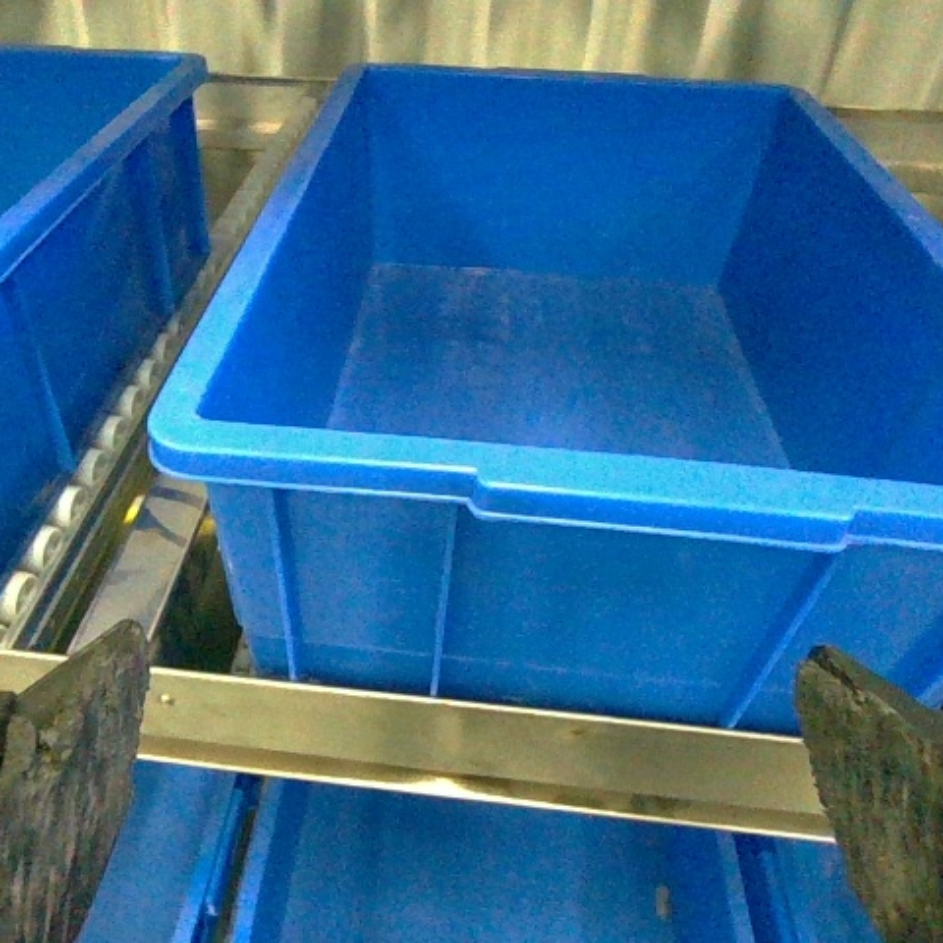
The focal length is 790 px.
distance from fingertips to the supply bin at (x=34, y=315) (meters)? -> About 0.405 metres
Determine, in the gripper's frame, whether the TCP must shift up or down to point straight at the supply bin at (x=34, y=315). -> Down
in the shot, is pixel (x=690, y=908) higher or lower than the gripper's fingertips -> Lower
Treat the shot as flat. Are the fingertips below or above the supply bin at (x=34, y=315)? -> Below
